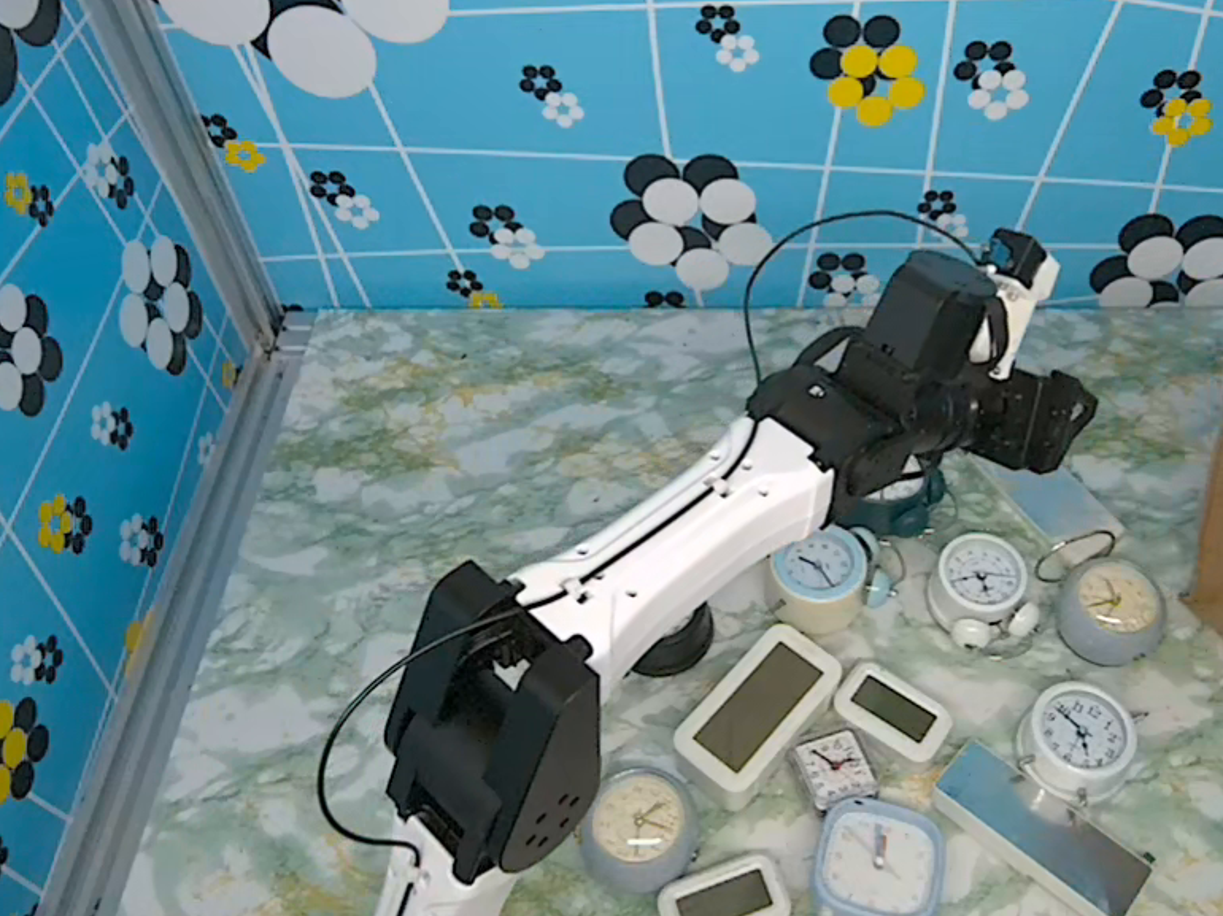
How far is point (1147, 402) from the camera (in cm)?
116.7
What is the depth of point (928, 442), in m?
0.723
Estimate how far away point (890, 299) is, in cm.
66.5
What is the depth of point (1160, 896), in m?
0.858
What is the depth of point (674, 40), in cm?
103.3
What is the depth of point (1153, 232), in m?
1.191
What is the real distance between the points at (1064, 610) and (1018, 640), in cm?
4.6
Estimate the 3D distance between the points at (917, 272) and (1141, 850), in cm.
48.9
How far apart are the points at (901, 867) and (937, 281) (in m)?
0.442
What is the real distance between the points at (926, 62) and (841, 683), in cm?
55.7
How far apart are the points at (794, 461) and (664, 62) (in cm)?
56.2
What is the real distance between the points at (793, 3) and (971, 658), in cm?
57.5
